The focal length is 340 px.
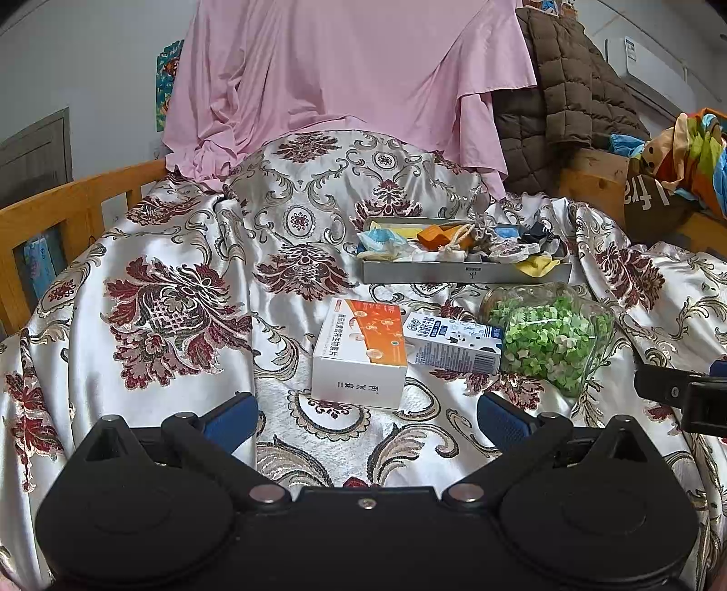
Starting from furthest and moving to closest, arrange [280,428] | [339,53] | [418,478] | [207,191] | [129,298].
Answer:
[339,53]
[207,191]
[129,298]
[280,428]
[418,478]

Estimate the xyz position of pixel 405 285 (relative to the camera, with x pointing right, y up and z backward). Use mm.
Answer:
(58, 43, -514)

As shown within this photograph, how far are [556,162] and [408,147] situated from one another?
43.1 cm

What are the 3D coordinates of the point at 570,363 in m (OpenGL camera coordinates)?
(0.211, -0.051, -0.307)

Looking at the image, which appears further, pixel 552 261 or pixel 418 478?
pixel 552 261

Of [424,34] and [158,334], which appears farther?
[424,34]

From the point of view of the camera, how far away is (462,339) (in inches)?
13.93

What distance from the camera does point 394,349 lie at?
289 millimetres

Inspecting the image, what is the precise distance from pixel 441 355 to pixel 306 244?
1.142 feet

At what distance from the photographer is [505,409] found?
121 millimetres

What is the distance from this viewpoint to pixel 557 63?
0.644m

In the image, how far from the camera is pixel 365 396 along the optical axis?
27.6 centimetres

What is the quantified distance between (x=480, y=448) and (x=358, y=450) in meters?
0.095

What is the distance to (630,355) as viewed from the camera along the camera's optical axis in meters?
0.315

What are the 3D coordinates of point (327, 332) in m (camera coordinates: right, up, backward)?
(-0.036, -0.016, -0.303)

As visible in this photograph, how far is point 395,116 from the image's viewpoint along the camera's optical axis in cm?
104.8

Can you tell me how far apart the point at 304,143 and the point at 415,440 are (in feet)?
2.635

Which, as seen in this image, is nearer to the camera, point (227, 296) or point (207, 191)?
point (227, 296)

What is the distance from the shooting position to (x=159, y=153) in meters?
1.030

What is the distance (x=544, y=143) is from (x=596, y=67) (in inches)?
16.17

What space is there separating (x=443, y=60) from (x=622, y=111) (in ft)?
2.179

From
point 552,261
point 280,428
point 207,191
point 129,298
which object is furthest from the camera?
point 207,191

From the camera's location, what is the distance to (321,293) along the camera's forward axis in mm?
454
